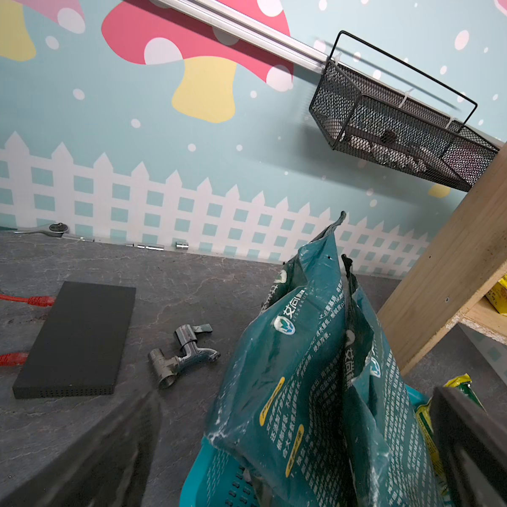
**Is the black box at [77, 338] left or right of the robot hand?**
left

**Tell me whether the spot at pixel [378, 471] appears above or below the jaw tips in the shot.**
below

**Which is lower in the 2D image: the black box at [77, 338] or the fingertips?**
the fingertips

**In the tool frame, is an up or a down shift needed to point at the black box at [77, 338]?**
down

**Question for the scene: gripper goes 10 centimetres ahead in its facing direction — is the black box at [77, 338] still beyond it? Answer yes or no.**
yes

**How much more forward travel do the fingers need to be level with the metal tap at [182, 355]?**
around 0.264 metres

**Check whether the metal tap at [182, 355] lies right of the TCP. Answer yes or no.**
no

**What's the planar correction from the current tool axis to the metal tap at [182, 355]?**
0.170 metres left; 0.257 metres down

